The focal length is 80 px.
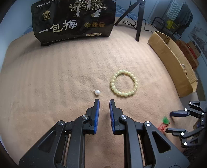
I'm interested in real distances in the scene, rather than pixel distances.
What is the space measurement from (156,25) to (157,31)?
2006 mm

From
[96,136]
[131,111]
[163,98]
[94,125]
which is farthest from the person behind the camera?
[163,98]

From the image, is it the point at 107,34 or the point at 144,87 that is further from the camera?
the point at 107,34

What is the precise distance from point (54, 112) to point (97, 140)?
90 millimetres

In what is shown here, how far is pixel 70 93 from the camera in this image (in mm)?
136

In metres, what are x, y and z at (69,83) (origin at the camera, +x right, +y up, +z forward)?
(-0.067, -0.003, 0.144)

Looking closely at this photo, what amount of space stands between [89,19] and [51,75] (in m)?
0.17

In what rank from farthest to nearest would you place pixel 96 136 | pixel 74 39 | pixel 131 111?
1. pixel 74 39
2. pixel 131 111
3. pixel 96 136

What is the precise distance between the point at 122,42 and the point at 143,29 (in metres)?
0.26

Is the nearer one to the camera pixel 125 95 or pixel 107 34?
pixel 125 95

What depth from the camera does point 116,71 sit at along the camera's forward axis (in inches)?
6.83

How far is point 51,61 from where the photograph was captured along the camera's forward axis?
6.25 inches

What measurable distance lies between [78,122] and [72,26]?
0.22 meters

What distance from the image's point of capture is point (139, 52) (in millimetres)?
223

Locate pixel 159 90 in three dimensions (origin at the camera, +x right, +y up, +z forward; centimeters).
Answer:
(14.5, -2.2, 17.2)

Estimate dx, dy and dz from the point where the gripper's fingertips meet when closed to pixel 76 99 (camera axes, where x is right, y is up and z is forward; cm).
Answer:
(-4.9, 0.3, 0.3)

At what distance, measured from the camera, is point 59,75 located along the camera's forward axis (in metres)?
0.15

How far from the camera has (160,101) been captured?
6.24 inches

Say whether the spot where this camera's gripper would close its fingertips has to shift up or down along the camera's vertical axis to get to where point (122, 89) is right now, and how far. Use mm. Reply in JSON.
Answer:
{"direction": "up", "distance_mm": 19}

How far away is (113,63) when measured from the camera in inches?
7.19

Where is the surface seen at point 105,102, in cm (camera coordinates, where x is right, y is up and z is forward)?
(0.4, -3.8, 14.0)

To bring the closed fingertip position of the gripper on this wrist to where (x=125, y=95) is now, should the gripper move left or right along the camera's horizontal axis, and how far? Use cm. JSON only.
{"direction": "right", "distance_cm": 4.3}

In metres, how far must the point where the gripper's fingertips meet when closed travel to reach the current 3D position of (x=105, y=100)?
0.01

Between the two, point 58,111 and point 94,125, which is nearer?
point 94,125

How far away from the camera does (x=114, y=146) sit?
4.15 inches

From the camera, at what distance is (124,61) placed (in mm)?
191

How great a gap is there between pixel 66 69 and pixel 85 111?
95mm
